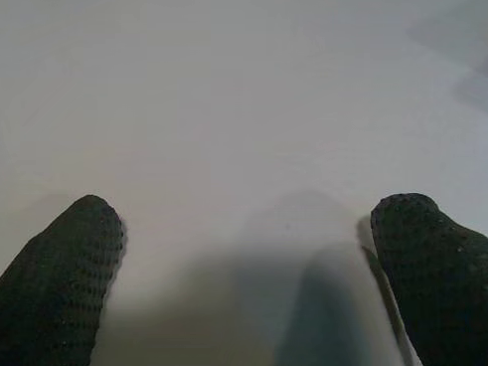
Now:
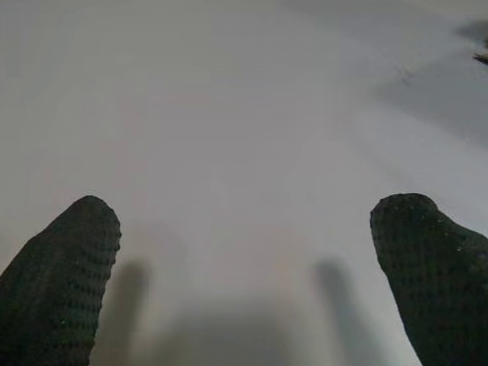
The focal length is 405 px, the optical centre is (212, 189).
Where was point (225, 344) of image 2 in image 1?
[289, 276]
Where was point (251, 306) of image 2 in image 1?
[328, 236]
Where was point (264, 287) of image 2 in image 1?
[346, 217]
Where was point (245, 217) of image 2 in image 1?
[327, 133]
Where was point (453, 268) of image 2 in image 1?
on the gripper
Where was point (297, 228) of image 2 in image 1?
[393, 154]
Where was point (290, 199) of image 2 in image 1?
[385, 121]
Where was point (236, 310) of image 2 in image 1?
[307, 238]
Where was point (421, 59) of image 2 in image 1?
out of view
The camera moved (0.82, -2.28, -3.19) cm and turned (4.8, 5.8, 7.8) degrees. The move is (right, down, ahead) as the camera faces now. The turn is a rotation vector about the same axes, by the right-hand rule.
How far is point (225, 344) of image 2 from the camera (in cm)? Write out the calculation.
Match in image 1: (289, 276)
Lens distortion: small
Corrected for the turn = (289, 276) rotated by (-4.8, -5.8, -7.8) degrees = (262, 302)
Shift in y = 302 - 344 = -42 px
Pixels from centre = 302 - 189 = 113 px
Depth = (focal length * move down - pixels from centre * move ahead) / shift = (405 * (-2.28) - 113 * (-3.19)) / (-42) = (-923.4 - (-360.47)) / (-42) = -562.93 / (-42) = 13.4 cm
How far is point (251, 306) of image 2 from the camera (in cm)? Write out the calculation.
Match in image 1: (328, 236)
Lens distortion: small
Corrected for the turn = (328, 236) rotated by (-4.8, -5.8, -7.8) degrees = (293, 256)
Shift in y = 256 - 306 = -50 px
Pixels from centre = 256 - 189 = 67 px
Depth = (focal length * move down - pixels from centre * move ahead) / shift = (405 * (-2.28) - 67 * (-3.19)) / (-50) = (-923.4 - (-213.73)) / (-50) = -709.67 / (-50) = 14.2 cm
